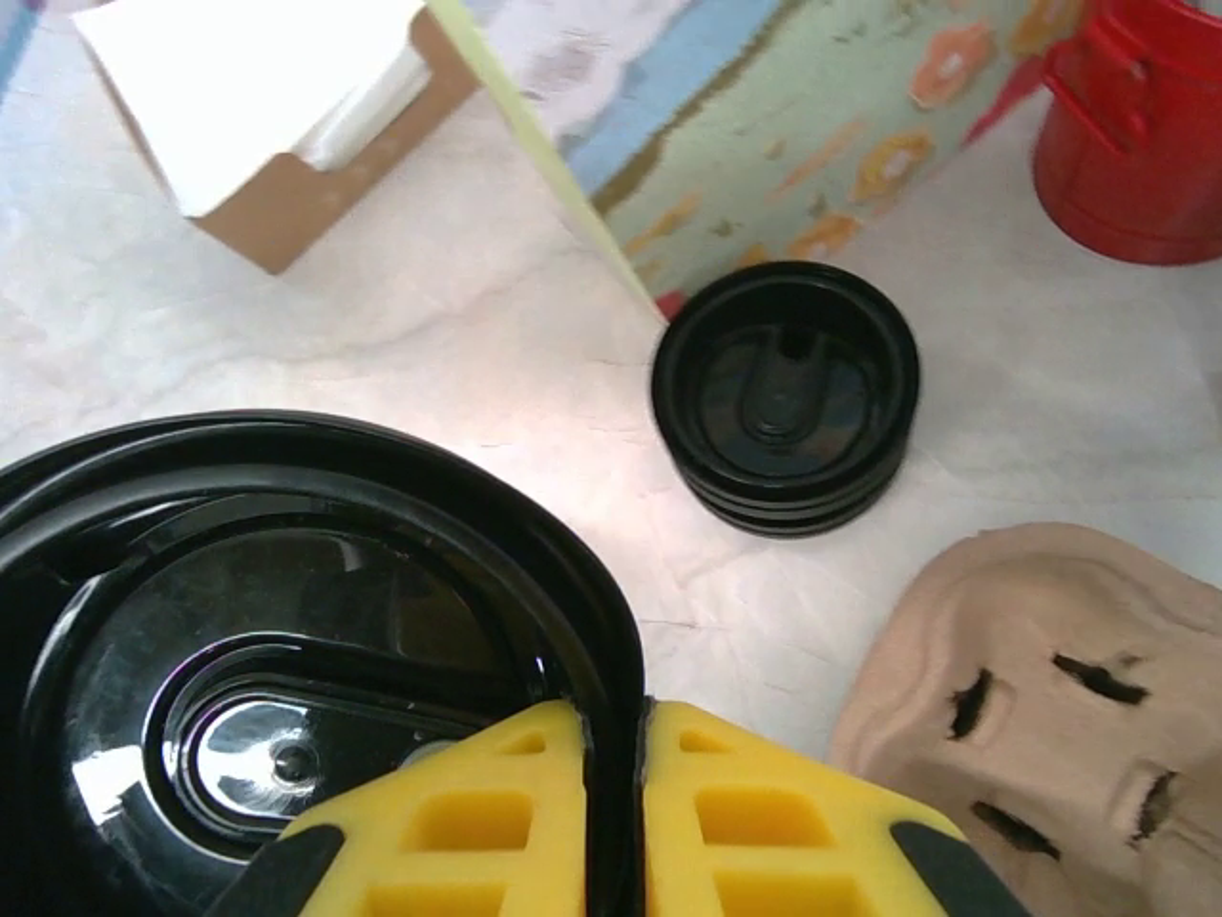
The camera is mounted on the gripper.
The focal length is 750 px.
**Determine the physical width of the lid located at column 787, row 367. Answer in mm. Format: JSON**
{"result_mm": 86}

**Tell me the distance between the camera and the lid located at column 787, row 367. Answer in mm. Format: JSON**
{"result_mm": 270}

